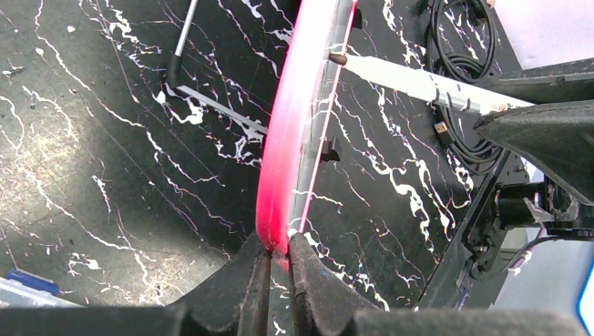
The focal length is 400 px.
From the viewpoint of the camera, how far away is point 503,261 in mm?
565

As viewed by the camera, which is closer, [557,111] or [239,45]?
[557,111]

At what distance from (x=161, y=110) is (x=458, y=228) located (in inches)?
15.60

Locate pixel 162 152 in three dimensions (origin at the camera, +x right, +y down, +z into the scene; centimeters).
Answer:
(-10.1, -1.1, 29.4)

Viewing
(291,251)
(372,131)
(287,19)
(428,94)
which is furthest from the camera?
(372,131)

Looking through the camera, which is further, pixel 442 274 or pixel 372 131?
pixel 442 274

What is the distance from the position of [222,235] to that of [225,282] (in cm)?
22.9

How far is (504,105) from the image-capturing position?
0.16 meters

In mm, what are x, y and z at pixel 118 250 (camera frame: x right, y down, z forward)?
(-124, 58, 266)

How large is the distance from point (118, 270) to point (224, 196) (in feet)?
0.32

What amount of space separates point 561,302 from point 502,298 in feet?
0.67

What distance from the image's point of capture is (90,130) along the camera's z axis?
0.27 metres

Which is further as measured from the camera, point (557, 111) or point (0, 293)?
point (0, 293)

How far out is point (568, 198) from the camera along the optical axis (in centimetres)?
47.1

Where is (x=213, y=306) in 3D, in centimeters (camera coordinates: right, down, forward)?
(-1.6, 2.7, 7.6)

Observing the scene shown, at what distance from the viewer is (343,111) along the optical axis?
0.41 metres

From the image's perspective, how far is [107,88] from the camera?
27.6 centimetres

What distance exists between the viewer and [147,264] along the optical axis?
276mm

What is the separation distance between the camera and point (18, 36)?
0.25 m

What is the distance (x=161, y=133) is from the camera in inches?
11.62

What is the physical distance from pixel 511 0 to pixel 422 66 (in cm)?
25.8

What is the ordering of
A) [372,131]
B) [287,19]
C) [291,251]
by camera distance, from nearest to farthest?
[291,251] → [287,19] → [372,131]

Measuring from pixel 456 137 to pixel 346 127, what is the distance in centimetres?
18.5
